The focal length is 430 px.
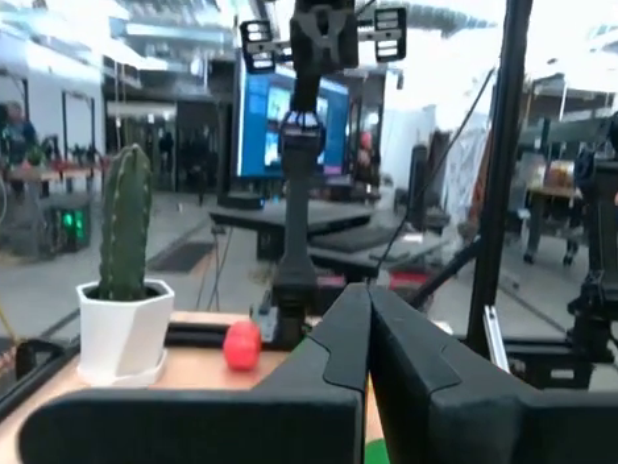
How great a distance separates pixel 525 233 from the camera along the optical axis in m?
5.026

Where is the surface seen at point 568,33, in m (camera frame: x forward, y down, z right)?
(4.099, -1.965, 2.573)

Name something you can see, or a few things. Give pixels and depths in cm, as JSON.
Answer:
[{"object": "white pot", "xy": [123, 340], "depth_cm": 61.2}]

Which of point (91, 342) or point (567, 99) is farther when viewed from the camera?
point (567, 99)

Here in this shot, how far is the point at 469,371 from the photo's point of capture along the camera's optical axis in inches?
2.46

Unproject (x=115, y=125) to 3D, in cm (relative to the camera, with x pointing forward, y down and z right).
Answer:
(510.2, -124.8, -227.3)

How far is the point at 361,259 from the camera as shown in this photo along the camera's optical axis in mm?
1279

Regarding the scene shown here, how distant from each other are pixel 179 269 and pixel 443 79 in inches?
136.81

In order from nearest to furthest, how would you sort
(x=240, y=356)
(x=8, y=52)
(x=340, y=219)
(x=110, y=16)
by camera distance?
(x=240, y=356), (x=340, y=219), (x=8, y=52), (x=110, y=16)

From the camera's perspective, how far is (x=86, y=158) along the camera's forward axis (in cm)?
501.9

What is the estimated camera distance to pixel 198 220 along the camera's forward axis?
5.295 m

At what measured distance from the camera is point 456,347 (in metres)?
0.071

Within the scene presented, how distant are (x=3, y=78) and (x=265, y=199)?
4.269 m

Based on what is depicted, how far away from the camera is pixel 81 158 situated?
16.314 feet

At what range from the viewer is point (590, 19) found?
153.74 inches

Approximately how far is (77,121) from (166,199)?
1.296 metres

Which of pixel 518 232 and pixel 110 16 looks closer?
pixel 518 232

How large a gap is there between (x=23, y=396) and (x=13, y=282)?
3653mm
